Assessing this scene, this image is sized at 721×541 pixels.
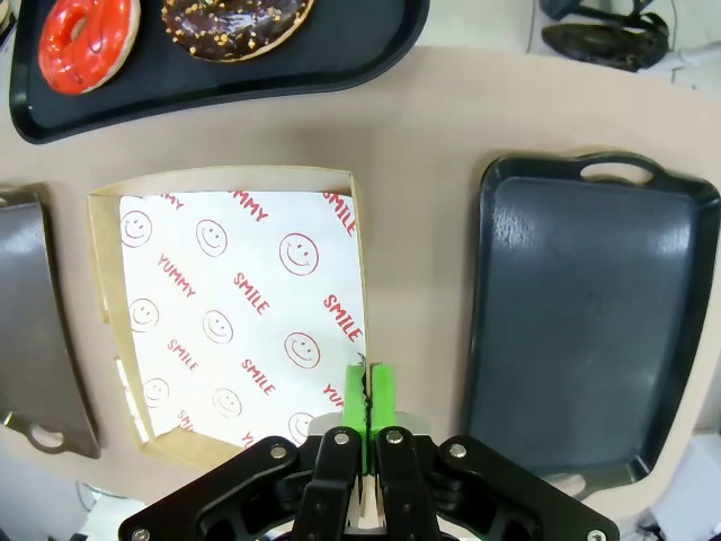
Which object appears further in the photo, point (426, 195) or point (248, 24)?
point (426, 195)

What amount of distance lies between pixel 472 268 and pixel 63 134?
0.47 m

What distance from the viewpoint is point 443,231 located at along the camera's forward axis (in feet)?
1.22

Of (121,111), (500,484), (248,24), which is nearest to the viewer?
(500,484)

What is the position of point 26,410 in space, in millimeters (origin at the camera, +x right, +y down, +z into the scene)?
(-566, 219, 486)

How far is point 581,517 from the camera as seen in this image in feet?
0.22

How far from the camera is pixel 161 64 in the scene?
1.090 ft

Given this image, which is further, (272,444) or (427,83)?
(427,83)

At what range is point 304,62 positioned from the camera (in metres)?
0.32

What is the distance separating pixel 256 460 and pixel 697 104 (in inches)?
19.87

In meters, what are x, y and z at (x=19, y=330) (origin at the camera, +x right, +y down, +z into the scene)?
(-0.505, 0.075, 0.440)

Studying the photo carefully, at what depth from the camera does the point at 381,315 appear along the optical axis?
0.40 metres

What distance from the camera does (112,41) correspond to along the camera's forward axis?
0.948 feet

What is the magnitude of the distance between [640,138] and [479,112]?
6.83 inches

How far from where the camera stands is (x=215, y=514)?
0.07 meters

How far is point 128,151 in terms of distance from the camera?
0.37m

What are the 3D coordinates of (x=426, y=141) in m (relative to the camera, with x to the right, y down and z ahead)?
(0.054, -0.123, 0.350)

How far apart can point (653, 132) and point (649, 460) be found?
0.41 meters

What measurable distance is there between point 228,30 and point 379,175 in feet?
0.61

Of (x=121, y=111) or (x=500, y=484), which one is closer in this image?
(x=500, y=484)

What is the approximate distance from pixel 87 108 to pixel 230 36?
20.4cm

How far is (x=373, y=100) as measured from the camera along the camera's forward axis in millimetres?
342

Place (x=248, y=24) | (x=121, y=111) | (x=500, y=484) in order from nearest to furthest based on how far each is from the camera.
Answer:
1. (x=500, y=484)
2. (x=248, y=24)
3. (x=121, y=111)
